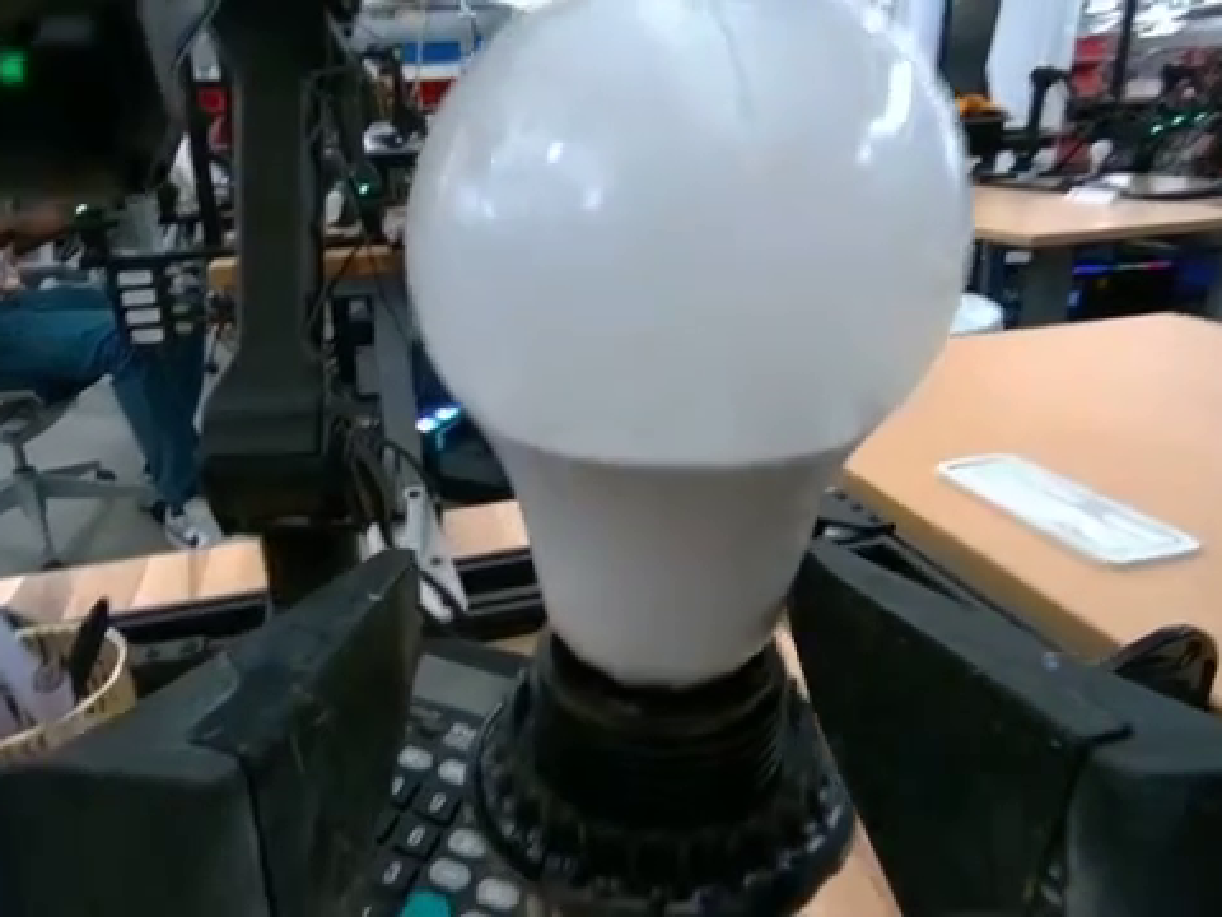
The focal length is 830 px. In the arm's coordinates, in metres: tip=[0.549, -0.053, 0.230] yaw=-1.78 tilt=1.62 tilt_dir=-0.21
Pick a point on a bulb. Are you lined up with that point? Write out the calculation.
Bulb: at (686, 332)
Going straight down, the gripper lands: below the picture
Gap right in the picture ~ 0.005 m
Gap up in the picture ~ -0.028 m, after correcting for the viewing angle (in raw pixels, the point is above the landing spot)
Picture right, in the arm's axes = (cos(yaw), sin(yaw)) = (cos(-1.78), sin(-1.78)) = (-0.208, -0.978)
Picture up, in the arm's axes = (-sin(yaw), cos(yaw)) = (0.978, -0.208)
Move = gap right * picture right + gap up * picture up = 0.005 * (-0.208, -0.978) + (-0.028) * (0.978, -0.208) = (-0.028, 0.001) m
New position = tip + move = (0.549, -0.053) + (-0.028, 0.001) = (0.521, -0.052) m
Length of the move = sqrt((-0.028)**2 + 0.001**2) = 0.028 m
Lined up (within 0.02 m)? 0.028 >= 0.02, so no
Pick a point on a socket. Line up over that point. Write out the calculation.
Socket: at (660, 762)
Going straight down, the gripper lands: below the picture
Gap right in the picture ~ 0.004 m
Gap up in the picture ~ -0.017 m, after correcting for the viewing angle (in raw pixels, the point is above the landing spot)
Picture right, in the arm's axes = (cos(yaw), sin(yaw)) = (cos(-1.78), sin(-1.78)) = (-0.208, -0.978)
Picture up, in the arm's axes = (-sin(yaw), cos(yaw)) = (0.978, -0.208)
Move = gap right * picture right + gap up * picture up = 0.004 * (-0.208, -0.978) + (-0.017) * (0.978, -0.208) = (-0.017, 0.000) m
New position = tip + move = (0.549, -0.053) + (-0.017, 0.000) = (0.532, -0.053) m
Length of the move = sqrt((-0.017)**2 + 0.000**2) = 0.017 m
Lined up before moving (within 0.02 m)? 0.017 < 0.02, so yes
